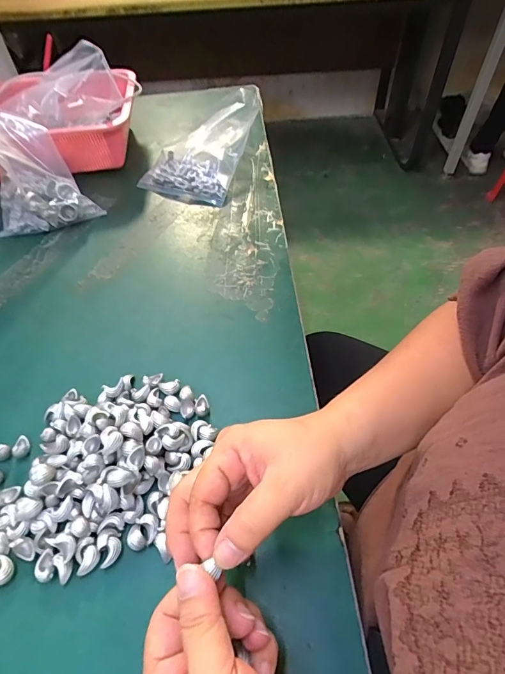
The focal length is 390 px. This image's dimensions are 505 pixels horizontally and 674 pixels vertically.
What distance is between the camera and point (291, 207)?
71.12 inches

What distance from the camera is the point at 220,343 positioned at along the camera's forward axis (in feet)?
1.328

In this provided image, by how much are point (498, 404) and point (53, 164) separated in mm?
577

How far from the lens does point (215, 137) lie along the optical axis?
0.594 metres

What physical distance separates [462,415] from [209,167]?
0.480 meters

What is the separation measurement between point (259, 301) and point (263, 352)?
6.6 centimetres

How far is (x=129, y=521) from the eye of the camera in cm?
29.1

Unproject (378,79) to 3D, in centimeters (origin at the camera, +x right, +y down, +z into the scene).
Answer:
(61.7, -126.5, 191.3)

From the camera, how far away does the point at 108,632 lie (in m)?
0.259

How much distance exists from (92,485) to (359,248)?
149.1cm

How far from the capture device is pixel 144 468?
0.999 feet

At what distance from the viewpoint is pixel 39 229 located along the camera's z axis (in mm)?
524

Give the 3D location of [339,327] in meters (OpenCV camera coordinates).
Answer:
(0.308, -0.035, 1.374)

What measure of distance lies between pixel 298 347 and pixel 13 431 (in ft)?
0.901

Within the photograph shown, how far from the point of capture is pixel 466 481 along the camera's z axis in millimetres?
195

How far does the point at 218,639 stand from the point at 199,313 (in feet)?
0.985

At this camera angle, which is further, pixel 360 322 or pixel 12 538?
pixel 360 322

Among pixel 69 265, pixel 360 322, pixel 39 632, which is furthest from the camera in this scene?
pixel 360 322

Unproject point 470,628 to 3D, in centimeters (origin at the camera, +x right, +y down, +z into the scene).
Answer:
(9.4, 12.5, 16.7)

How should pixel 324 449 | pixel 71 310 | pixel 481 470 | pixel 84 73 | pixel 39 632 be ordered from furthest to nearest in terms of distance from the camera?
pixel 84 73 > pixel 71 310 > pixel 39 632 > pixel 324 449 > pixel 481 470

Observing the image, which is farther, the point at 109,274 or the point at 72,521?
the point at 109,274

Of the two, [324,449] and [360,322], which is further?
[360,322]

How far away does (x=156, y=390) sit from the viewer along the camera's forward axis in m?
0.360
